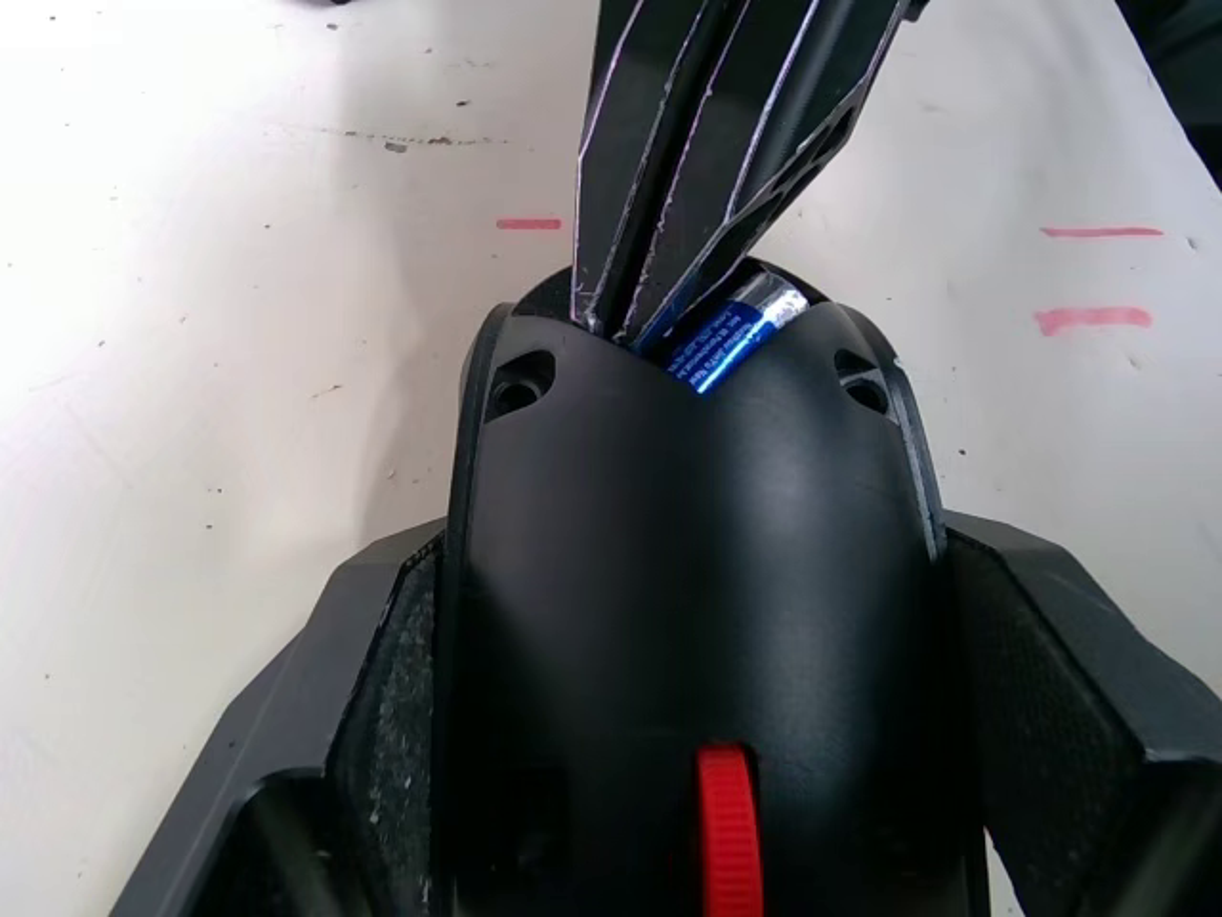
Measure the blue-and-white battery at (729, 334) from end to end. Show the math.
True span ≈ 1.8 cm
Endpoints: (678, 377), (790, 284)
Apparent span = √((790 - 678)² + (377 - 284)²) = 146 px
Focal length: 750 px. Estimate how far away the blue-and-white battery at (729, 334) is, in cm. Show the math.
Distance = focal length · true span / apparent span = 750 · 1.8 / 146 = 9.2 cm
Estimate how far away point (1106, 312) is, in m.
0.14
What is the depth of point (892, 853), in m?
0.07
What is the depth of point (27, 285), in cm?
12.9
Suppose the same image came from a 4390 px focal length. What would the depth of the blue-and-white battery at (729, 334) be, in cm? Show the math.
Distance = focal length · true span / apparent span = 4390 · 1.8 / 146 = 54.1 cm
